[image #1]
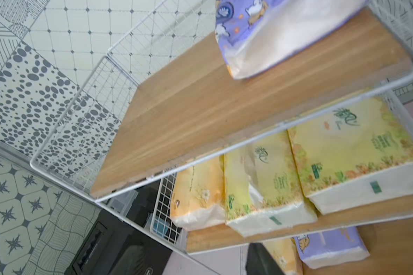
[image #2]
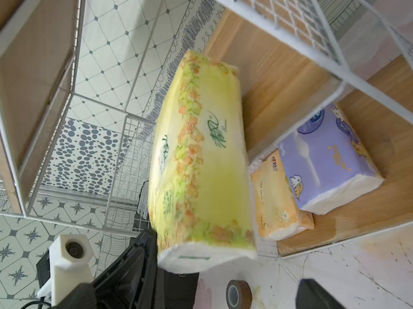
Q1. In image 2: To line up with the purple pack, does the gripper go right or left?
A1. right

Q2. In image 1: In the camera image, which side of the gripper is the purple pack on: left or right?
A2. right

